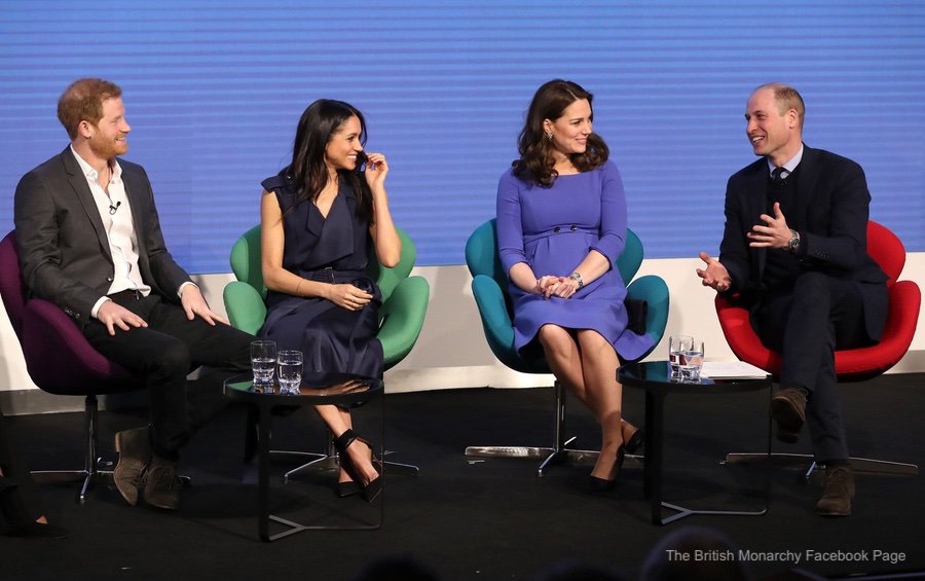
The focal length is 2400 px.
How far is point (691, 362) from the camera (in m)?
7.145
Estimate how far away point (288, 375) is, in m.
6.895
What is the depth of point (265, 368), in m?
7.016
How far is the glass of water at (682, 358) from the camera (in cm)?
719.5
